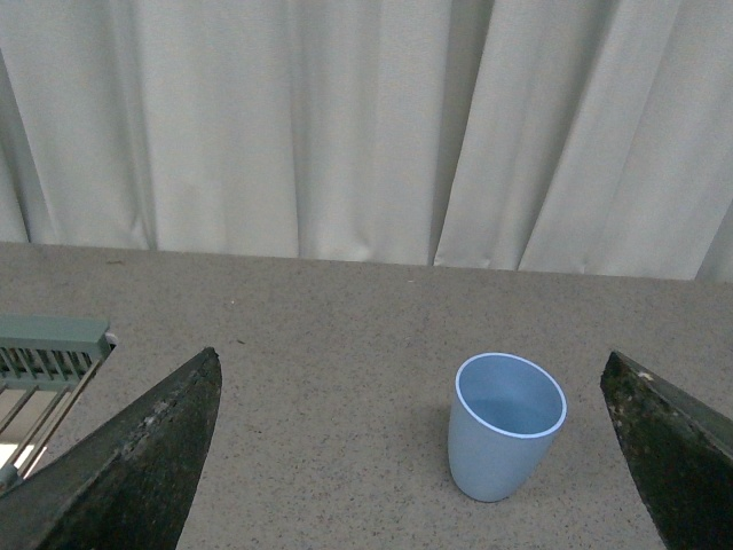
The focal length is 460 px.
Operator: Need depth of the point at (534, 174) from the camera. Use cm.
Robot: 59.6 cm.
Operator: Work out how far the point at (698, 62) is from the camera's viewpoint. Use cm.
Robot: 51.5 cm.
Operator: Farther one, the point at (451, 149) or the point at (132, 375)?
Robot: The point at (451, 149).
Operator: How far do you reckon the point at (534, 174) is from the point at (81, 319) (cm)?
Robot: 56.8 cm.
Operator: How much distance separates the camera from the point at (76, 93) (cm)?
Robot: 53.6 cm.
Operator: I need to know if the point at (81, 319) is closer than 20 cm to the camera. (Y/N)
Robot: N.
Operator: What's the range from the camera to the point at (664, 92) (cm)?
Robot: 53.5 cm.
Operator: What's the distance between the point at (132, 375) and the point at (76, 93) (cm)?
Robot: 34.4 cm.
